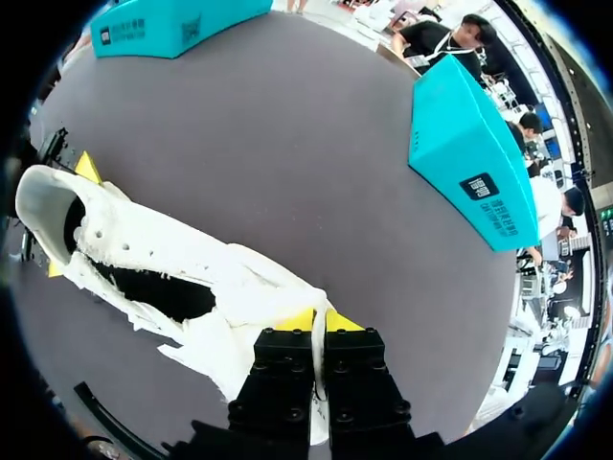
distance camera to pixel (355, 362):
7cm
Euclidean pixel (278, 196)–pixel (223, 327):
13cm
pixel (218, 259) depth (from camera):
13cm
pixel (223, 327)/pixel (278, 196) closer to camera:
Pixel (223, 327)
